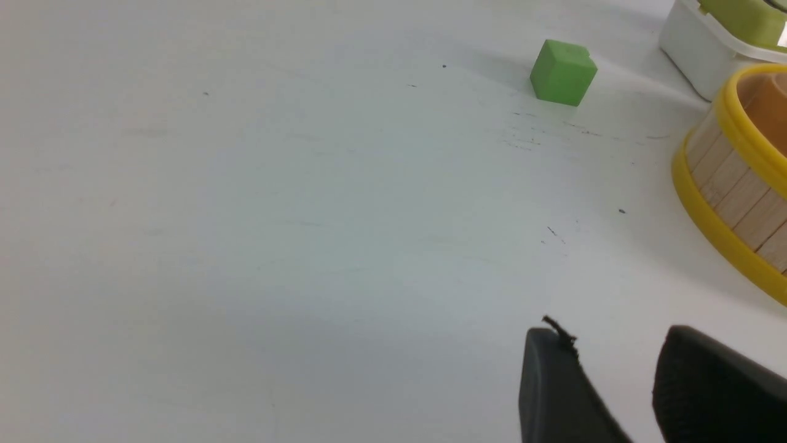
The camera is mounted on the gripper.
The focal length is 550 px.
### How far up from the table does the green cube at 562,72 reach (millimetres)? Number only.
37

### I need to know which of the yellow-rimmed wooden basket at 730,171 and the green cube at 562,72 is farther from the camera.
green cube

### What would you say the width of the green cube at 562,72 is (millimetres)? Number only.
44

